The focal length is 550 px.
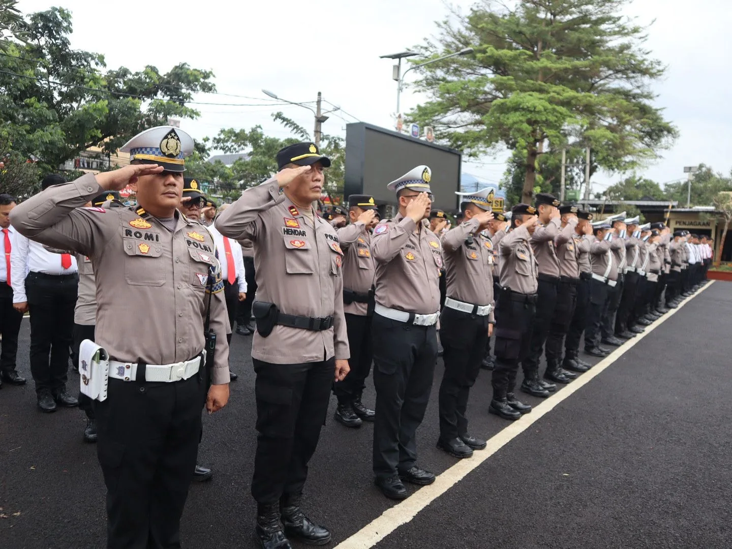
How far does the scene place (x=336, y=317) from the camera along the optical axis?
307cm

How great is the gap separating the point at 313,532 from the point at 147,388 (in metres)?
1.25

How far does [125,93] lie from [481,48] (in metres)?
12.1

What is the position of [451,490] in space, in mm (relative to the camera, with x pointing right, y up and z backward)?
(544, -1373, -3504)

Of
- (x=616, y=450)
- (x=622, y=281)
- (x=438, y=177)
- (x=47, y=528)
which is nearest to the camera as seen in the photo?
(x=47, y=528)

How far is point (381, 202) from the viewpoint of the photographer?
37.6 feet

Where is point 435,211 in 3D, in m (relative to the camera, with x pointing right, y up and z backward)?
(0.85, 0.76, -6.71)

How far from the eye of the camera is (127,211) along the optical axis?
227cm

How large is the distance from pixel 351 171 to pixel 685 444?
7859mm

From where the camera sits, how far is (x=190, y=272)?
2.35 meters

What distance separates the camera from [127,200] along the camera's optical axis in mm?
11742

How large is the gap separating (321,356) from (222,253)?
2798 millimetres

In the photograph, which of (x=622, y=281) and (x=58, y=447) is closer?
(x=58, y=447)

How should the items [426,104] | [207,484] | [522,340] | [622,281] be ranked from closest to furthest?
1. [207,484]
2. [522,340]
3. [622,281]
4. [426,104]

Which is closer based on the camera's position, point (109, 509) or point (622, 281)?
point (109, 509)

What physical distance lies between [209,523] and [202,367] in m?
1.10

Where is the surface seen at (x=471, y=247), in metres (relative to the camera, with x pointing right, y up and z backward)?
(0.84, 0.21, -4.39)

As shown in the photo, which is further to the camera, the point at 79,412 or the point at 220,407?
the point at 79,412

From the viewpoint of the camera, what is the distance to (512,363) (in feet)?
16.3

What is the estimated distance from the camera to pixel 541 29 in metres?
19.4

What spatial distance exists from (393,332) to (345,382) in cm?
143

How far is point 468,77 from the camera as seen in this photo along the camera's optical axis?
792 inches

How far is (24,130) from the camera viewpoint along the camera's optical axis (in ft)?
38.0
